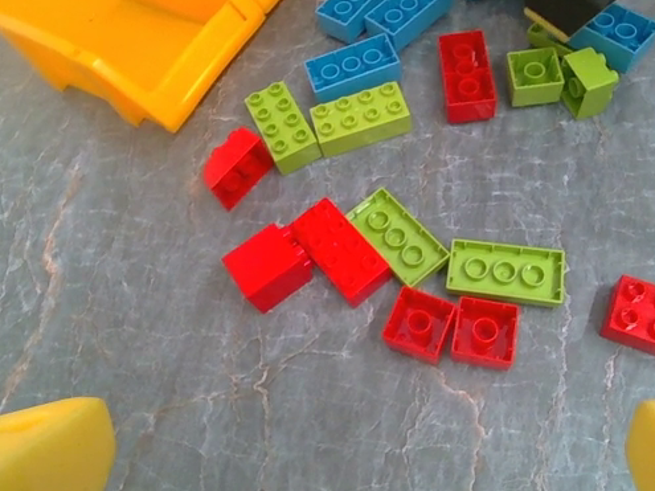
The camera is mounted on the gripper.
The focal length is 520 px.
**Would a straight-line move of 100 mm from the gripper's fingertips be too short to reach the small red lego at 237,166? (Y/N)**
Y

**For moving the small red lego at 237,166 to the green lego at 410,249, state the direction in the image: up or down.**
down

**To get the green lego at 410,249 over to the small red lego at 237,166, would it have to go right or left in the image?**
left

